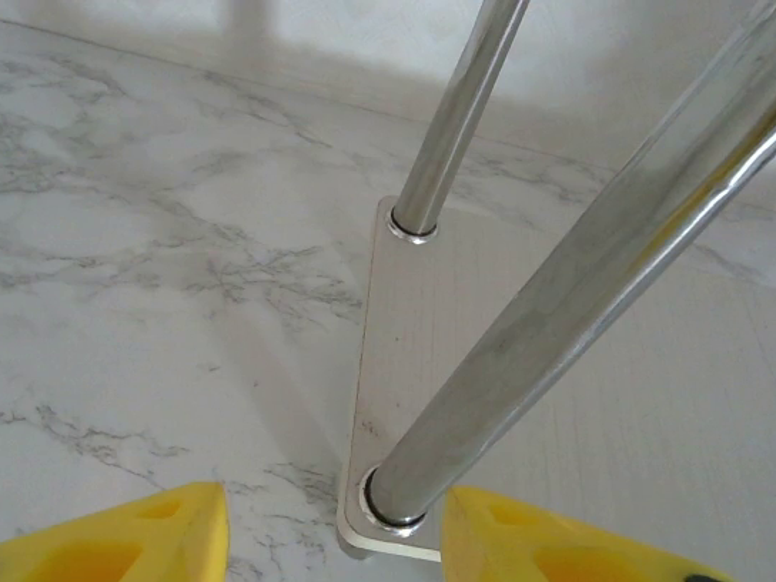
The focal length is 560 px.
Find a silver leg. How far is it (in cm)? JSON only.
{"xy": [728, 124], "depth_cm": 8.0}
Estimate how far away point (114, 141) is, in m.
0.401
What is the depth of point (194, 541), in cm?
7.5
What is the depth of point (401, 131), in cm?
47.4
